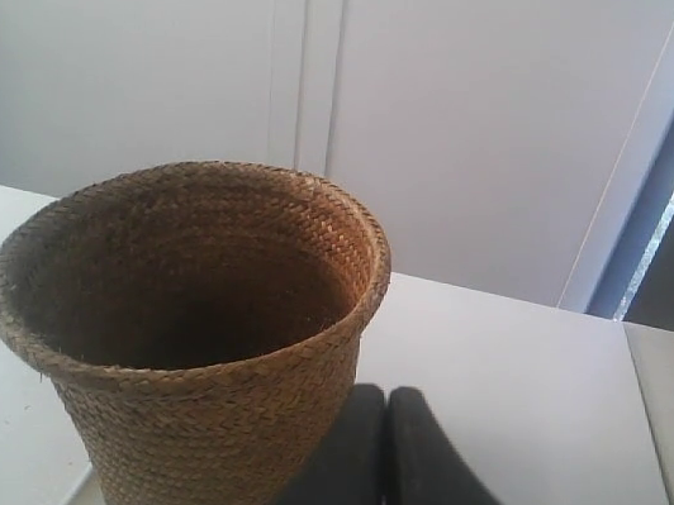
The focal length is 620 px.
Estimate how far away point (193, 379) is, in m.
0.334
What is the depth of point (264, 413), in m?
0.386
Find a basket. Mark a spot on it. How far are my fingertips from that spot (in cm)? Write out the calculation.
Where the fingertips would meet: pixel (382, 432), depth ≈ 12.0 cm
Basket: pixel (191, 301), depth ≈ 58.3 cm
Forward = object depth − fingertip depth = 58.3 − 12.0 = 46.3 cm
Right of the fingertips ≈ -18.0 cm
Down from the fingertips ≈ 0.1 cm
Straight-line distance = √(forward² + right² + down²) = √(46.3² + (-18.0)² + 0.1²) = 49.7 cm
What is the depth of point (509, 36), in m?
1.044
